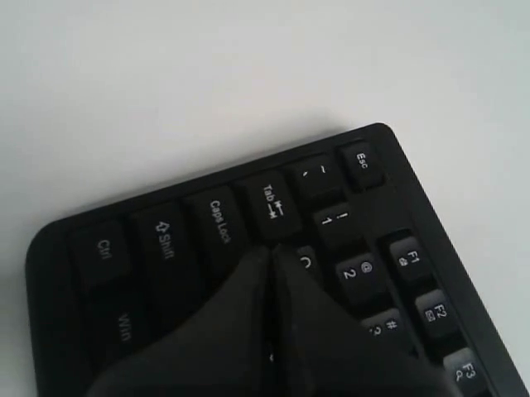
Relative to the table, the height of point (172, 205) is 1.6 centimetres.
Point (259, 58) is 0.0 centimetres above the table.
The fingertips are 3.0 centimetres off the table.
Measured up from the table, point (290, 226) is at 1.8 centimetres.
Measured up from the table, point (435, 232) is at 1.8 centimetres.
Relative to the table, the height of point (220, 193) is 1.7 centimetres.
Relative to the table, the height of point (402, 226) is 1.9 centimetres.
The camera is 15.2 centimetres above the table.
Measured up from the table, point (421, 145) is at 0.0 centimetres.
